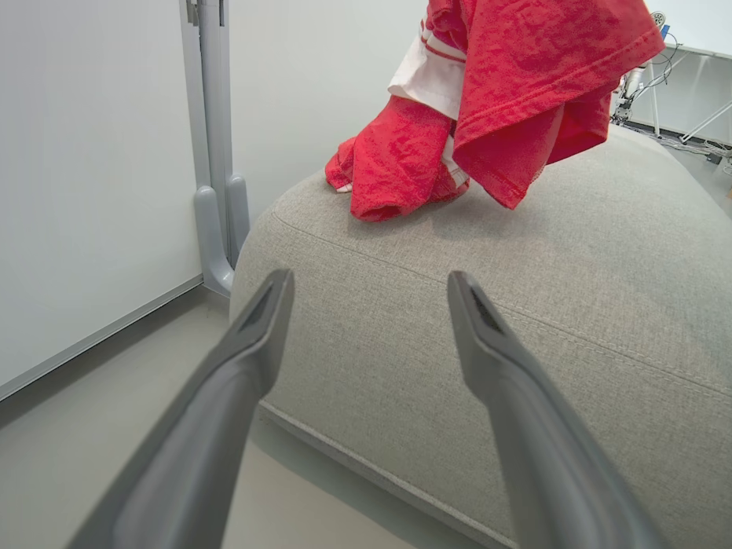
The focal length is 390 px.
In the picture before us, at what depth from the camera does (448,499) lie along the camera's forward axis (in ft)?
1.18

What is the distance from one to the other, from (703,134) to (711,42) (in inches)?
28.74

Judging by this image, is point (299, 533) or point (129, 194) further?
point (129, 194)

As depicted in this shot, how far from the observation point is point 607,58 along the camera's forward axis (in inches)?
9.44

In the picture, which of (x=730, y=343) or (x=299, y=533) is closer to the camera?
(x=730, y=343)

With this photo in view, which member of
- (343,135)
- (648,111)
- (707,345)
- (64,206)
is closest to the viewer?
(707,345)

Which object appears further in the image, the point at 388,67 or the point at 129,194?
the point at 388,67

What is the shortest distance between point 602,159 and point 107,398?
80.3 cm

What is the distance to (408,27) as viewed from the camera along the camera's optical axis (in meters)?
1.01

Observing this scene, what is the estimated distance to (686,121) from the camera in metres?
3.15

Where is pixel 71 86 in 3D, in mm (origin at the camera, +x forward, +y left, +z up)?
(389, 318, 205)

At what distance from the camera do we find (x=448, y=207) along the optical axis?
14.20 inches

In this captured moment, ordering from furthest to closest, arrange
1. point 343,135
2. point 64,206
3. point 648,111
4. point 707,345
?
1. point 648,111
2. point 343,135
3. point 64,206
4. point 707,345

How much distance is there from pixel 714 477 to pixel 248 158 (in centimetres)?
70.3

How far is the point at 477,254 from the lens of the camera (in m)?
0.32

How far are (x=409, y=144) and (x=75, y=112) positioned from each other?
1.243 feet

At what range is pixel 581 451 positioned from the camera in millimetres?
60

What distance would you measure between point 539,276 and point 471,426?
0.13 meters

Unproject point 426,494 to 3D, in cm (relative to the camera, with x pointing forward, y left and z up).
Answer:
(37.1, -5.9, -21.1)

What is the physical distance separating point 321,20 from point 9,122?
55.4 cm

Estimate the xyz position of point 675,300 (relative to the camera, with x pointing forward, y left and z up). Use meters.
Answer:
(0.291, -0.238, -0.020)

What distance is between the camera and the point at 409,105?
321 mm

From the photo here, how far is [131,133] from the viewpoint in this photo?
47.0 cm
